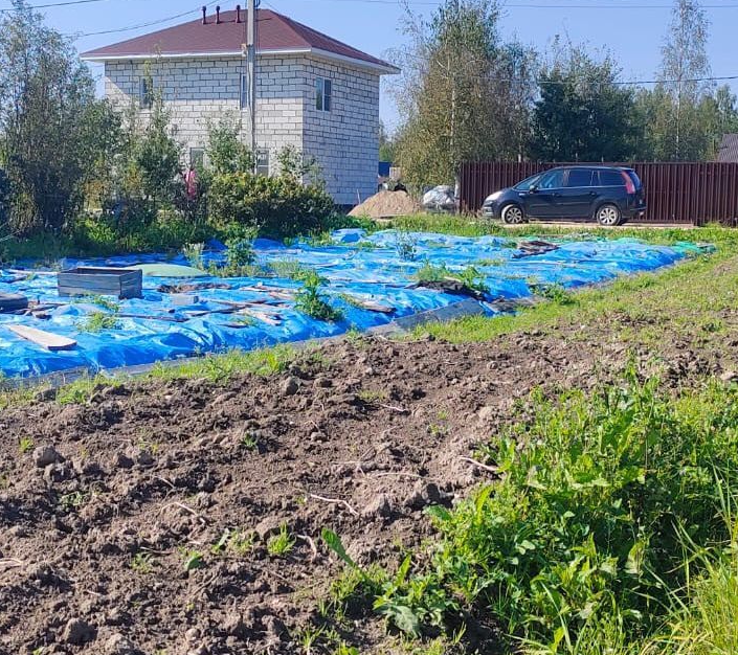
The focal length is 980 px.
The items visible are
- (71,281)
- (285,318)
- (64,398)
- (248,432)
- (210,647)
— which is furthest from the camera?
(71,281)

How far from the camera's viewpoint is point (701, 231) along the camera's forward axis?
2496 centimetres

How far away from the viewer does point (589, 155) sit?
4158 cm

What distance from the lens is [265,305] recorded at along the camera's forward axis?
37.3 ft

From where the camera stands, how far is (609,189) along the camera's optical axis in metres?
27.0

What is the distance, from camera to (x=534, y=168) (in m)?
31.1

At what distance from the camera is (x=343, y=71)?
35.8 m

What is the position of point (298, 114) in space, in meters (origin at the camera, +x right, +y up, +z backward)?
(-2.40, 7.30, -33.50)

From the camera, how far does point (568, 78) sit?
41861 millimetres

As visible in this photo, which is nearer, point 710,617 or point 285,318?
point 710,617

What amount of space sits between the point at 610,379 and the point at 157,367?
3.82 m

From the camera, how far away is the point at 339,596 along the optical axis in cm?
369

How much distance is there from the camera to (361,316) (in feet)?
35.7

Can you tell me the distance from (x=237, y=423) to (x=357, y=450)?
852 mm

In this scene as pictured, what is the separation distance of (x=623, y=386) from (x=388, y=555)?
2708 millimetres

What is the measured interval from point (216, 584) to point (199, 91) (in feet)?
109

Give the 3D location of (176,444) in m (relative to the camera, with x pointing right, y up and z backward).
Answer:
(-1.06, -0.64, -5.40)

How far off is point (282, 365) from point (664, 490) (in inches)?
141

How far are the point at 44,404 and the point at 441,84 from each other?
34004mm

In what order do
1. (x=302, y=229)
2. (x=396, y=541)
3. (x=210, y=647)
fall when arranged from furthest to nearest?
(x=302, y=229)
(x=396, y=541)
(x=210, y=647)

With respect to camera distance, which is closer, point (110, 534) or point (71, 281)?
point (110, 534)

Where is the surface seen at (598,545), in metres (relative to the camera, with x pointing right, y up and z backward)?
(0.96, -0.91, -4.09)

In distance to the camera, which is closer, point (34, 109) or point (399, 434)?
point (399, 434)
